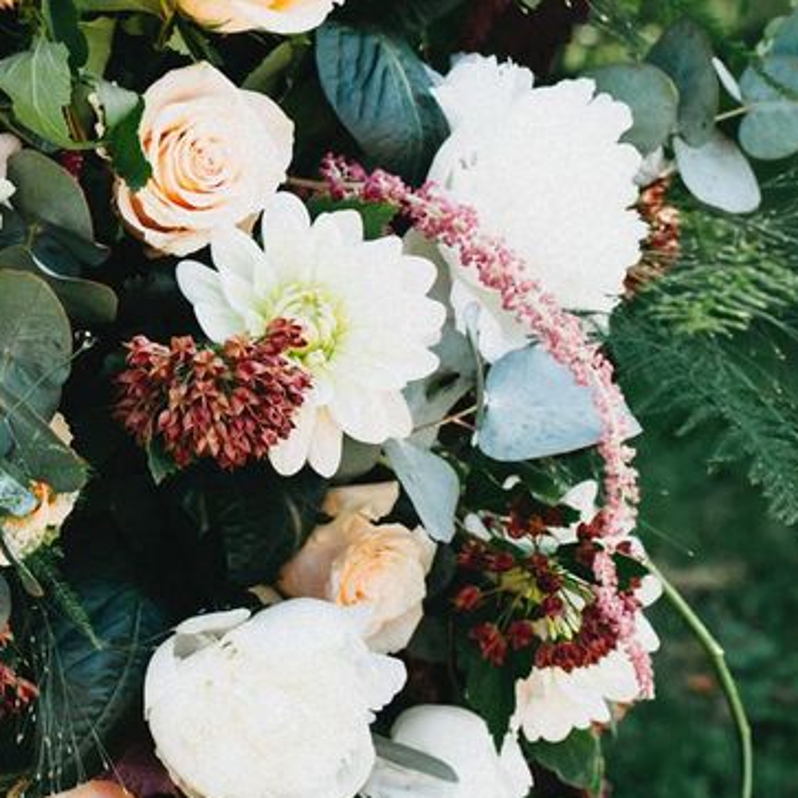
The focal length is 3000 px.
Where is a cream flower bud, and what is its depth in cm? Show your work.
Pixel: (269, 708)
Opposite edges: (150, 724), (399, 689)
Span in pixels = √((399 − 150)² + (724 − 689)²) = 251 px
Actual span ≈ 8.0 cm
Depth = focal length × actual span / span in pixels = 3000 × 8.0 / 251 = 95.6 cm
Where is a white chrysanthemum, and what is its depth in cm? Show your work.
Pixel: (539, 190)
Opposite edges: (513, 64), (568, 308)
Span in pixels = √((568 − 513)² + (308 − 64)²) = 250 px
Actual span ≈ 8.6 cm
Depth = focal length × actual span / span in pixels = 3000 × 8.6 / 250 = 103.2 cm
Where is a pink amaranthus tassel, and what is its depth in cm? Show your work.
Pixel: (557, 341)
Opposite edges: (337, 157), (649, 693)
Span in pixels = √((649 − 337)² + (693 − 157)²) = 620 px
Actual span ≈ 20.8 cm
Depth = focal length × actual span / span in pixels = 3000 × 20.8 / 620 = 100.6 cm
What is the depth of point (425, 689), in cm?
110.0
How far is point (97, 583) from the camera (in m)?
1.024
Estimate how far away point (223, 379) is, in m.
0.947
